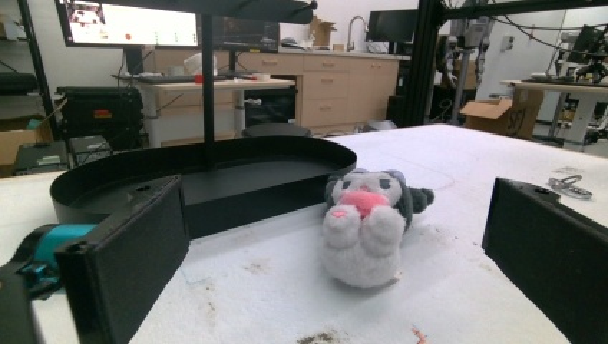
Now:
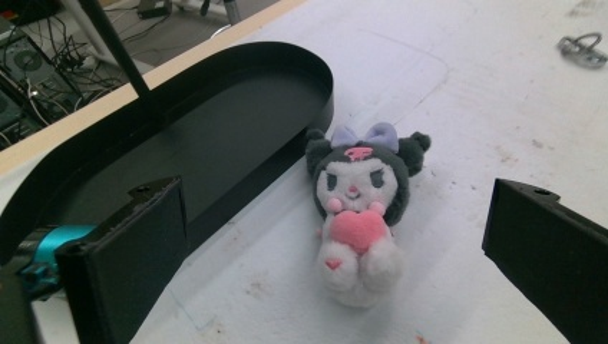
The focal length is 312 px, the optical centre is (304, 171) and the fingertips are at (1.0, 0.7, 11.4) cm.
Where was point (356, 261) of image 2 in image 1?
[359, 218]
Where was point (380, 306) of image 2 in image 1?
[376, 300]
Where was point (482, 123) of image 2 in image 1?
[483, 211]
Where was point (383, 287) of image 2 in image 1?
[383, 244]
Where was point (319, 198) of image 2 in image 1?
[332, 196]
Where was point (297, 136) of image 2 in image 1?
[319, 178]
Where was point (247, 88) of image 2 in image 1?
[284, 163]
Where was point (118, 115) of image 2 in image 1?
[177, 150]
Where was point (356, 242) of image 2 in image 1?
[361, 205]
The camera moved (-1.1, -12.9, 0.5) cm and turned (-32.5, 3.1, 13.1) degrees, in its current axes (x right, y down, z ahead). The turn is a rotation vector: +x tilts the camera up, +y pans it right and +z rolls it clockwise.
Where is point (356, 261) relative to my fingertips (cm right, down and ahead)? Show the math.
In image 1: (359, 218)
Lens distortion: small
Corrected for the turn = (359, 218) rotated by (32.5, -3.1, -13.1) degrees = (334, 21)
Shift in y = 21 - 261 = -240 px
Pixels from centre = 21 - 171 = -150 px
Depth = (focal length · move down - pixels from centre · move ahead) / shift = (312 · (-12.9) - (-150) · 0.5) / (-240) = (-4024.8 - (-75)) / (-240) = -3949.8 / (-240) = 16.5 cm
Right of the camera = (x - centre x) · depth / focal length = (356 - 304) · 16.5 / 312 = 2.8 cm
Down from the camera = (y - centre y) · depth / focal length = (261 - 171) · 16.5 / 312 = 4.8 cm
From the fingertips = (right, down, depth) - fingertips = (2.8, 4.8, 16.5) - (1.0, 0.7, 11.4) = (1.8, 4.1, 5.1) cm
Would the fingertips close on that exact spot? no
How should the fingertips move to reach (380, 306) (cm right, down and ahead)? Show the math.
In image 1: (376, 300)
Lens distortion: small
Corrected for the turn = (376, 300) rotated by (32.5, -3.1, -13.1) degrees = (361, 100)
Shift in y = 100 - 306 = -206 px
Pixels from centre = 100 - 171 = -71 px
Depth = (focal length · move down - pixels from centre · move ahead) / shift = (312 · (-12.9) - (-71) · 0.5) / (-206) = (-4024.8 - (-35.5)) / (-206) = -3989.3 / (-206) = 19.4 cm
Right of the camera = (x - centre x) · depth / focal length = (380 - 304) · 19.4 / 312 = 4.7 cm
Down from the camera = (y - centre y) · depth / focal length = (306 - 171) · 19.4 / 312 = 8.4 cm
From the fingertips = (right, down, depth) - fingertips = (4.7, 8.4, 19.4) - (1.0, 0.7, 11.4) = (3.7, 7.7, 8.0) cm
Would the fingertips close on that exact spot? no
